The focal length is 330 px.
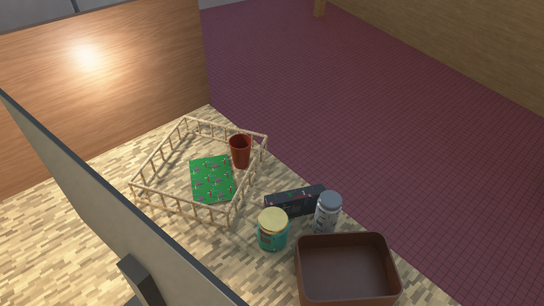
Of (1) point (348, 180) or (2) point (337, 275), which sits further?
(1) point (348, 180)

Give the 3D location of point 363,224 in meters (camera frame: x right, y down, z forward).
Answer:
(0.506, 0.398, 1.834)

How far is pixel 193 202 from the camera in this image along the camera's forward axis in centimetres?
86.3

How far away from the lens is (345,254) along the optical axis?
2.796 ft

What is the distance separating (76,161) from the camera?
1.336 ft

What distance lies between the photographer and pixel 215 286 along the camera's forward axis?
304mm

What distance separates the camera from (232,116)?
8.091 feet

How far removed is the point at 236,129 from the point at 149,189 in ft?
1.08

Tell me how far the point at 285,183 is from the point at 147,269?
21.73 inches

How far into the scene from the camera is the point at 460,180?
6.846ft

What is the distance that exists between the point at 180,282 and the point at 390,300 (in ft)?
1.69

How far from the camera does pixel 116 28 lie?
35.39 inches

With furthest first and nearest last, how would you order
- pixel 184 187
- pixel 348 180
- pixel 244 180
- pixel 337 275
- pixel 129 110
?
pixel 348 180
pixel 129 110
pixel 184 187
pixel 244 180
pixel 337 275

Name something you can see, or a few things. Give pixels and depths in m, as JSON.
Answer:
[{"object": "cup", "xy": [240, 154], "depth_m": 0.993}, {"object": "box", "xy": [295, 200], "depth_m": 0.871}, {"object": "bin", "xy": [346, 269], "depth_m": 0.822}, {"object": "jar", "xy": [327, 212], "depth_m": 0.802}]

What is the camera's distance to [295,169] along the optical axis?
2110 millimetres

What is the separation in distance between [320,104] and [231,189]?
177.0cm

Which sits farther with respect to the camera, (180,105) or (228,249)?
(180,105)

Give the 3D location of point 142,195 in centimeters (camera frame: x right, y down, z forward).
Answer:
(-37.7, 12.5, 96.9)
